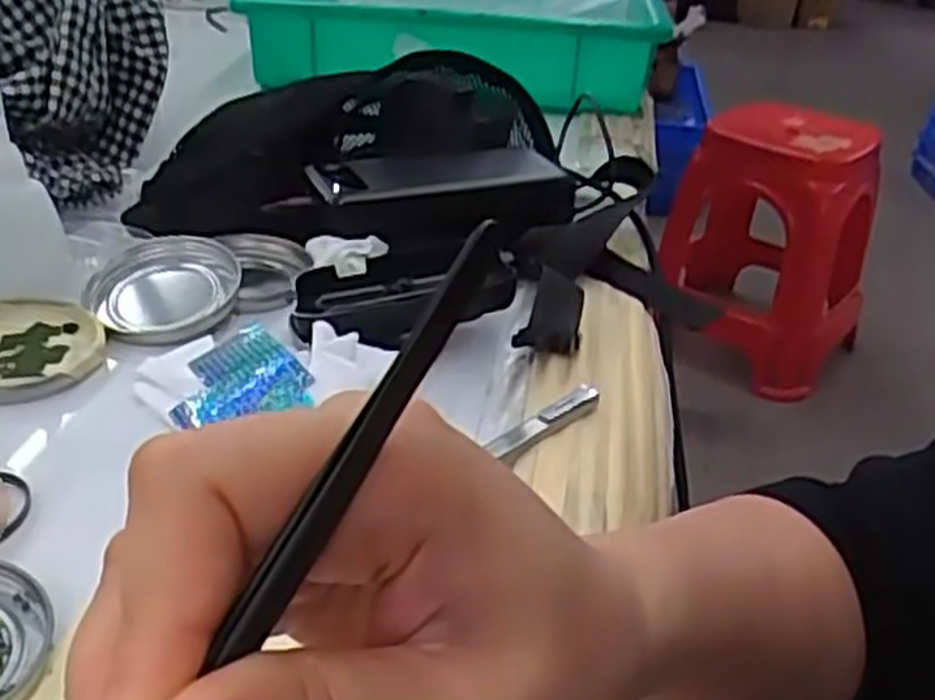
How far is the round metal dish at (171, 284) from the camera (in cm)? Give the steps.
Edges: (83, 291), (238, 290)
Real size ~ 8.1 cm
Apparent size = sqrt((238 - 83)**2 + (291 - 290)**2) = 155 px
Focal length ~ 980 px
Distance from the camera = focal length * real size / apparent size = 980 * 8.1 / 155 = 51.2 cm
